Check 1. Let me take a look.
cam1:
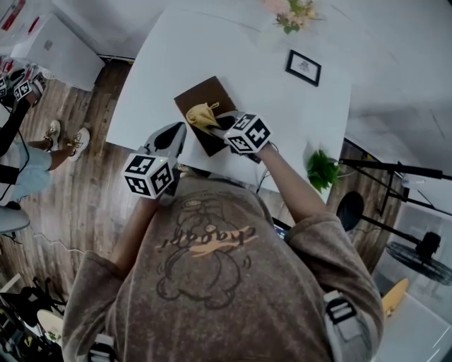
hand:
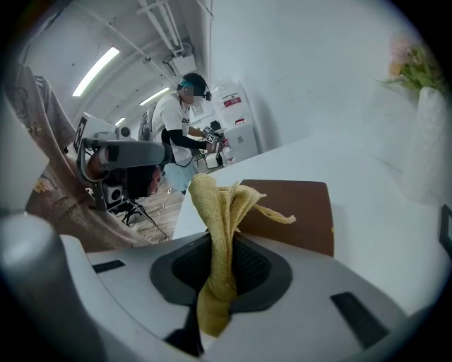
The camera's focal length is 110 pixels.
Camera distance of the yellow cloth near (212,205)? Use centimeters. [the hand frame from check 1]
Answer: About 10 centimetres.
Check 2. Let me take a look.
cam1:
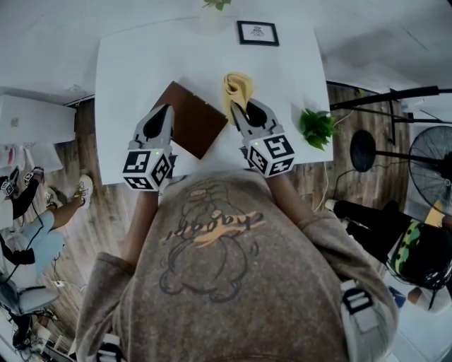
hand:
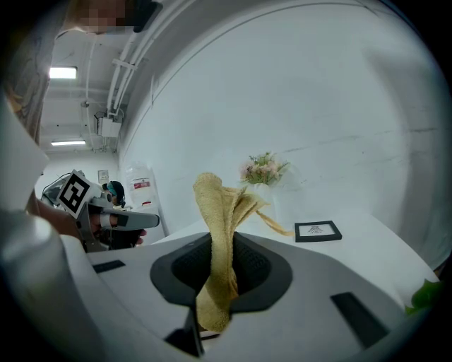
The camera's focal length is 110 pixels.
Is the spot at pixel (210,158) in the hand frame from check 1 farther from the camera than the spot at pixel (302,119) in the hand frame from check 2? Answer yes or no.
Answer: Yes.
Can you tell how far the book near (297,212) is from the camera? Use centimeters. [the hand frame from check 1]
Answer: About 12 centimetres.
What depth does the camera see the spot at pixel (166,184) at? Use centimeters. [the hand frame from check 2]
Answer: About 96 centimetres.
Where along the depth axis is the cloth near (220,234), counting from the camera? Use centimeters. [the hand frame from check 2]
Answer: About 9 centimetres.
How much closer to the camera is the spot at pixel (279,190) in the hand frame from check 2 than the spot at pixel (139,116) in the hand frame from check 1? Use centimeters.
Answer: 315 centimetres.
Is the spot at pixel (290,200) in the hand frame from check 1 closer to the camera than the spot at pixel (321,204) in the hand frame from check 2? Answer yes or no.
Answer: Yes.
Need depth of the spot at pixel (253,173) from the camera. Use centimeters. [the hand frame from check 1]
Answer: About 33 centimetres.
